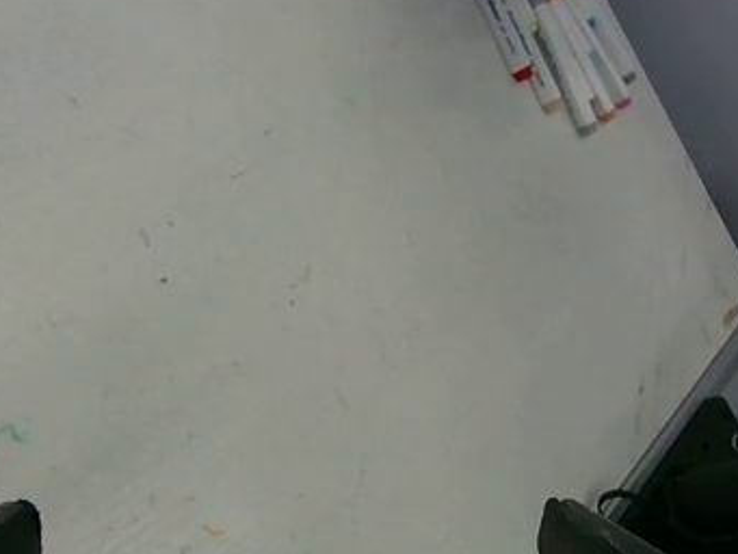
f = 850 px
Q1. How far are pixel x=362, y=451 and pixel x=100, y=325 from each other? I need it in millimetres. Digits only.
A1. 140

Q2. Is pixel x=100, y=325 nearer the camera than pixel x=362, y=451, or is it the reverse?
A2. pixel x=100, y=325

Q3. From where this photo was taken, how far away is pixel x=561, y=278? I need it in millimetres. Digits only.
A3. 543

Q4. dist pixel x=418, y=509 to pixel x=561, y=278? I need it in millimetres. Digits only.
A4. 197

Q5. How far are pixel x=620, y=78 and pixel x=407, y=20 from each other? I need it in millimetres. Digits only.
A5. 199

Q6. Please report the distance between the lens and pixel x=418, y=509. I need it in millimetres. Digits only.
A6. 417

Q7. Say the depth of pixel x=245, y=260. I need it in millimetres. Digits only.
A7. 399

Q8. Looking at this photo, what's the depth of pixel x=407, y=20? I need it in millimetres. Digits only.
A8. 524

